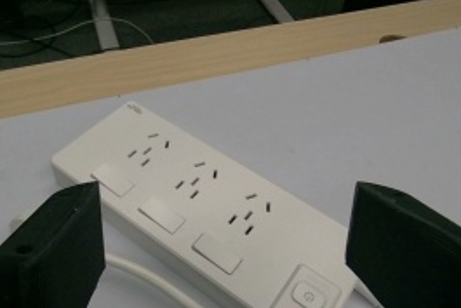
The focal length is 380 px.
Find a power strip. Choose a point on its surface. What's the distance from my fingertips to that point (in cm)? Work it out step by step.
Where the fingertips would meet: at (235, 210), depth ≈ 11.2 cm
Power strip: at (254, 244), depth ≈ 23.4 cm
Forward = object depth − fingertip depth = 23.4 − 11.2 = 12.2 cm
Right of the fingertips ≈ 2.3 cm
Down from the fingertips ≈ 2.3 cm
Straight-line distance = √(forward² + right² + down²) = √(12.2² + 2.3² + 2.3²) = 12.6 cm
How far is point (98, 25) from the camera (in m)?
1.47
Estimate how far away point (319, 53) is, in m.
0.43
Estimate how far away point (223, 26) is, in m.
1.53
